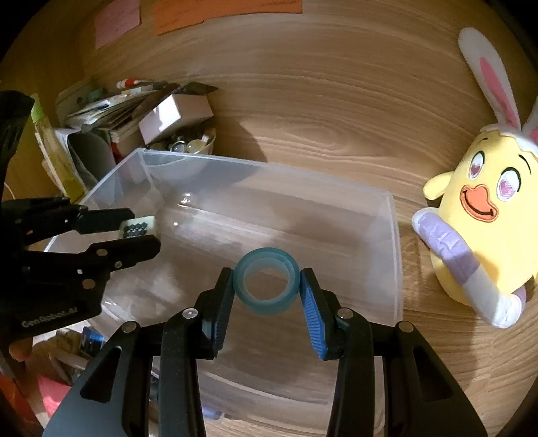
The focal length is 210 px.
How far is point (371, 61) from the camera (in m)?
0.141
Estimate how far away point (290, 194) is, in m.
0.171
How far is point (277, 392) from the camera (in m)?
0.113
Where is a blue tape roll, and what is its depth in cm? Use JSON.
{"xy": [260, 258], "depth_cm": 12.3}
